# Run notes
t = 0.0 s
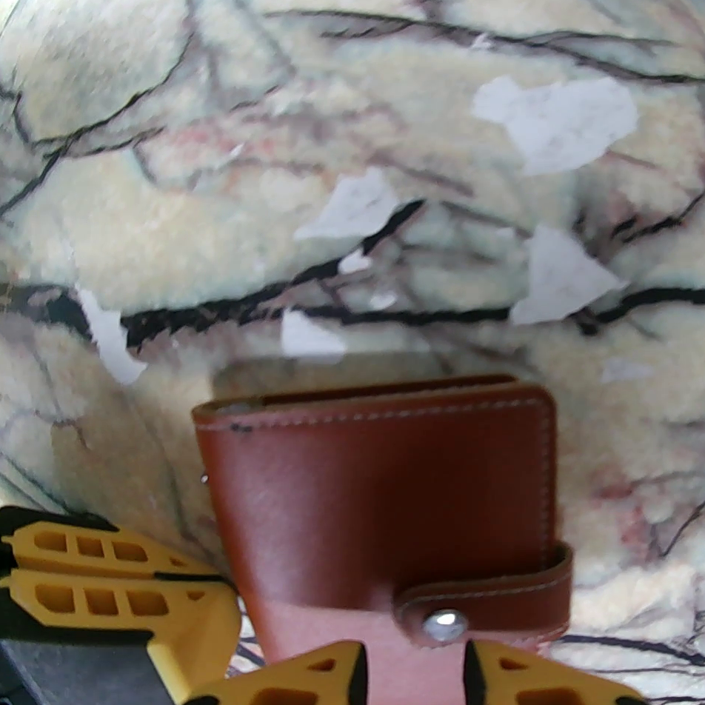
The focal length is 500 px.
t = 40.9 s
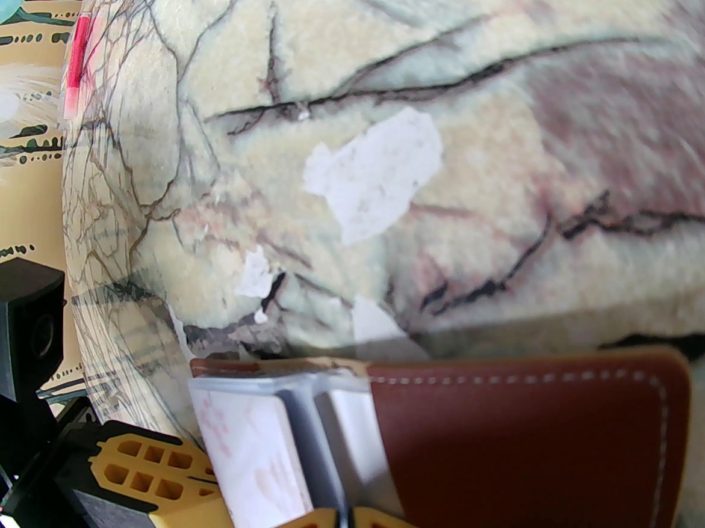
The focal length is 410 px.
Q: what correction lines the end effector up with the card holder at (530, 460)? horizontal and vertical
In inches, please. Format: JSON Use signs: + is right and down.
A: {"right_in": 1.0, "down_in": -1.5}
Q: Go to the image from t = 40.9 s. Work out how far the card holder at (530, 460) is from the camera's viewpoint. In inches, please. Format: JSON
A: {"result_in": 2.1}
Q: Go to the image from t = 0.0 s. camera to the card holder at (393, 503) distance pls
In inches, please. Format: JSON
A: {"result_in": 3.9}
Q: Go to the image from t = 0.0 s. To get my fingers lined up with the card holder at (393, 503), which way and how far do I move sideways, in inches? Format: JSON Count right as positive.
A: {"right_in": -0.3}
